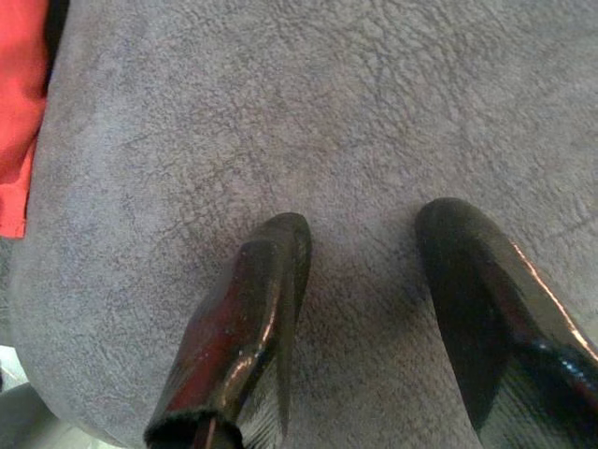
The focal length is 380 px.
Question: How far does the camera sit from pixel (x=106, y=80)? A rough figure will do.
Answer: about 5 inches

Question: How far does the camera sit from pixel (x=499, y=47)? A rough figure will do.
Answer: about 4 inches

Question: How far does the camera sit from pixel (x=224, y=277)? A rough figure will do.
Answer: about 3 inches

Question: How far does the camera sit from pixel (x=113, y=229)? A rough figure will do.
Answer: about 5 inches

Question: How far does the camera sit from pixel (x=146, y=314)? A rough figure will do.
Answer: about 5 inches

